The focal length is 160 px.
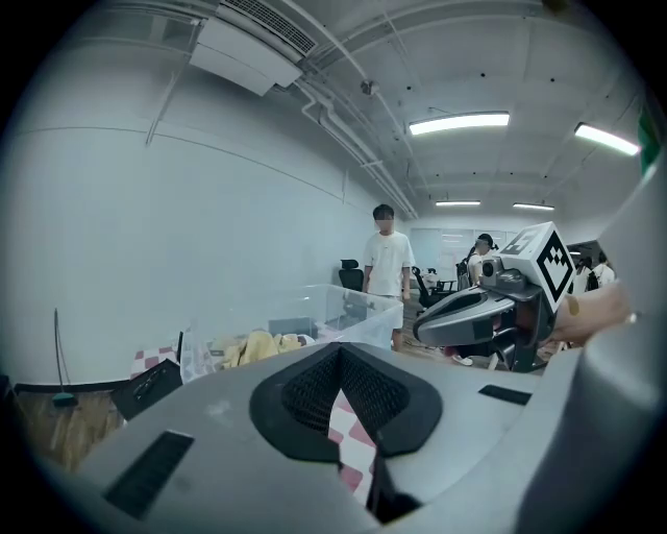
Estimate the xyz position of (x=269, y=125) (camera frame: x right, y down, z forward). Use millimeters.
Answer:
(-754, -1603, 1374)

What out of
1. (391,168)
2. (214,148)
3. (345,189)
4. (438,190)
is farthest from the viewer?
(438,190)

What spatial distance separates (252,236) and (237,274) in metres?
0.41

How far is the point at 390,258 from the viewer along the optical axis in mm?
1543

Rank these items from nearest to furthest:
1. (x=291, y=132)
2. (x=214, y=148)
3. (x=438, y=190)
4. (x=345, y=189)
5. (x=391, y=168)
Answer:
(x=214, y=148), (x=291, y=132), (x=345, y=189), (x=391, y=168), (x=438, y=190)

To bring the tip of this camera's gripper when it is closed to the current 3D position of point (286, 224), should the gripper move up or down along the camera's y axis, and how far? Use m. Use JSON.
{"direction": "up", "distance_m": 0.533}

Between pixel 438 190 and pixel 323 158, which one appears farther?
pixel 438 190

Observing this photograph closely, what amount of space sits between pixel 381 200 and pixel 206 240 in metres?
3.79

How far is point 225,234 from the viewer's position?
49.66 inches

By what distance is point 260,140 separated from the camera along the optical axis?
1338mm

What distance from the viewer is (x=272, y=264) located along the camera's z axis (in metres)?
1.69

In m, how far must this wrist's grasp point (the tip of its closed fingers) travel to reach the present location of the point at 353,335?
0.26

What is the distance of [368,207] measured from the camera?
3241mm

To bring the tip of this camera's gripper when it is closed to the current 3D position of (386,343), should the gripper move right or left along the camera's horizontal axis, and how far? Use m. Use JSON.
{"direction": "right", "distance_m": 0.176}

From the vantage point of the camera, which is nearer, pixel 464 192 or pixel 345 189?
pixel 345 189

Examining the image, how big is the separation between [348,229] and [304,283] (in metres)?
1.27

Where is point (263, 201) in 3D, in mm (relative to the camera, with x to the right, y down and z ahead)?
(-758, -672, 1508)

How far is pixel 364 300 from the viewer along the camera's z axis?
0.67 meters

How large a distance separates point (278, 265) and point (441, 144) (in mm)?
3835

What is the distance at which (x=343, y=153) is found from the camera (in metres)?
2.45

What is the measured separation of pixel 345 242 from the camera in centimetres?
270.9

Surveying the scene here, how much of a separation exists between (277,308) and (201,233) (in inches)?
42.70

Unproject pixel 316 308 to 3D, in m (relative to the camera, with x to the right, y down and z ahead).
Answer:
(-0.096, 0.214, 0.776)

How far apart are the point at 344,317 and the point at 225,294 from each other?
1.22 metres

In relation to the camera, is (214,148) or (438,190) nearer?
(214,148)

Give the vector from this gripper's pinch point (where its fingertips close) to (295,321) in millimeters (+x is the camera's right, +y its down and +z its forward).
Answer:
(-194, 209, 592)

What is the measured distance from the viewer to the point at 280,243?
174.0 centimetres
